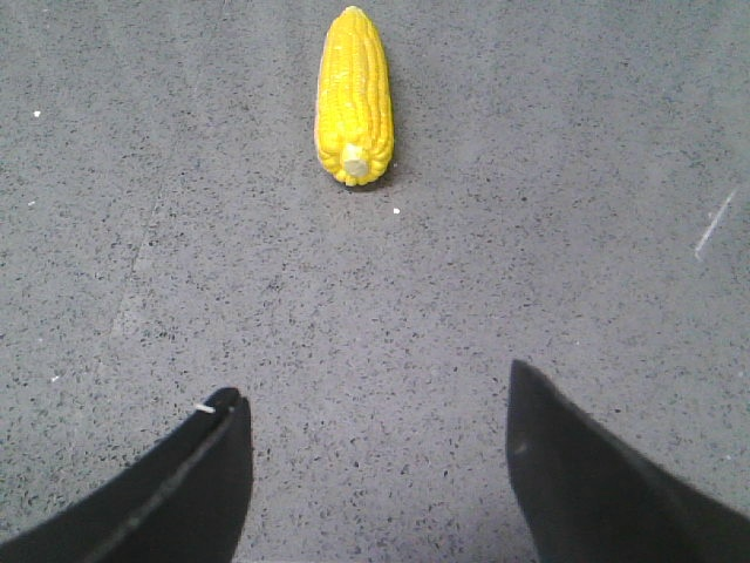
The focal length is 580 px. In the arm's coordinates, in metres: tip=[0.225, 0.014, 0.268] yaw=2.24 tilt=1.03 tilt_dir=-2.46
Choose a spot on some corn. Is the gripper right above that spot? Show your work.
Corn: at (353, 112)
Going straight down, the gripper lands: below the image
Error right in the image ≈ -0.018 m
Error up in the image ≈ 0.245 m
Image right, in the arm's axes = (cos(yaw), sin(yaw)) = (cos(2.24), sin(2.24)) = (-0.620, 0.784)
Image up, in the arm's axes = (-sin(yaw), cos(yaw)) = (-0.784, -0.620)
Move = error right · image right + error up · image up = -0.018 · (-0.620, 0.784) + 0.245 · (-0.784, -0.620) = (-0.181, -0.166) m
Target = tip + move = (0.225, 0.014) + (-0.181, -0.166) = (0.044, -0.152) m
Distance to move = √((-0.181)² + (-0.166)²) = 0.246 m
Lined up (within 0.02 m)? 0.246 ≥ 0.02, so no
